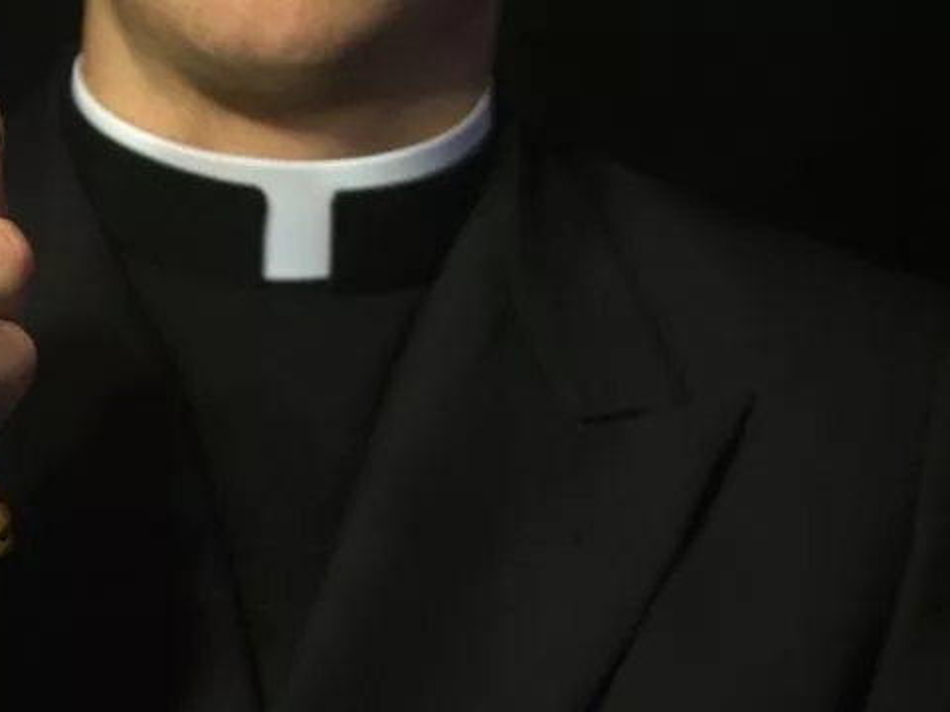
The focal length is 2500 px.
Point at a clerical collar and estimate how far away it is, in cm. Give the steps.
Position in the image: (280, 202)
Edge pixels: (86, 186), (466, 214)
Size in pixels = sqrt((466 - 86)**2 + (214 - 186)**2) = 381 px
True size ~ 11.1 cm
Distance = focal length * true size / size in pixels = 2500 * 11.1 / 381 = 72.8 cm
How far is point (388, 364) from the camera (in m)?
0.745
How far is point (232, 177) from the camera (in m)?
0.719
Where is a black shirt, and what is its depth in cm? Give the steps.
Position in the image: (276, 349)
Edge pixels: (252, 188), (276, 693)
Size in pixels = sqrt((276 - 252)**2 + (693 - 188)**2) = 506 px
True size ~ 14.9 cm
Distance = focal length * true size / size in pixels = 2500 * 14.9 / 506 = 73.6 cm
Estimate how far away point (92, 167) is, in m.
0.739
